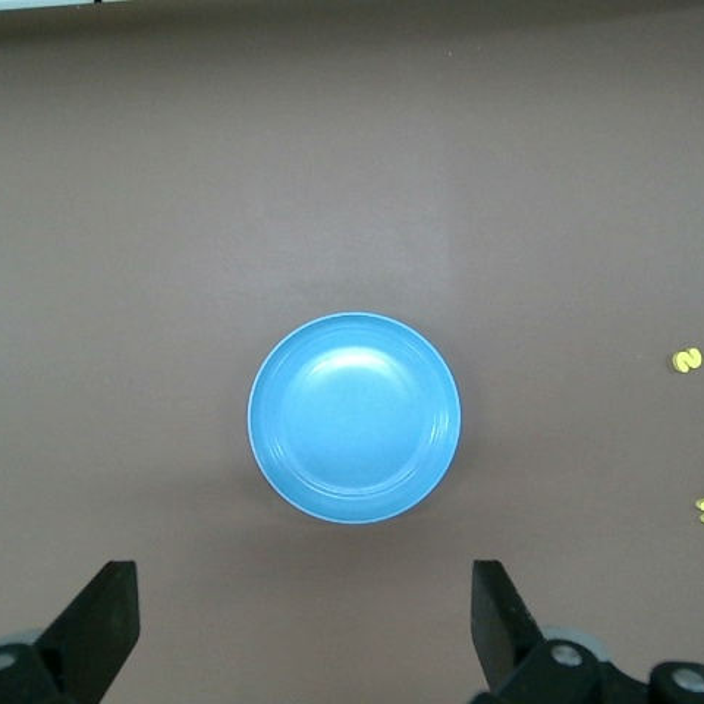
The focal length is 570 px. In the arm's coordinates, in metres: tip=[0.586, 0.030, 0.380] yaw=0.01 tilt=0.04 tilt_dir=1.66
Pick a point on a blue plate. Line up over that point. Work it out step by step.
Blue plate: at (355, 409)
Where the gripper would land: (333, 405)
Gap right in the picture ~ 0.021 m
Gap up in the picture ~ -0.004 m
Picture right, in the arm's axes = (cos(yaw), sin(yaw)) = (cos(0.01), sin(0.01)) = (1.000, 0.010)
Picture up, in the arm's axes = (-sin(yaw), cos(yaw)) = (-0.010, 1.000)
Move = gap right * picture right + gap up * picture up = 0.021 * (1.000, 0.010) + (-0.004) * (-0.010, 1.000) = (0.021, -0.004) m
Goal = tip + move = (0.586, 0.030) + (0.021, -0.004) = (0.607, 0.026) m
Length of the move = sqrt(0.021**2 + (-0.004)**2) = 0.021 m
Lined up already (within 0.02 m)? 0.021 >= 0.02, so no
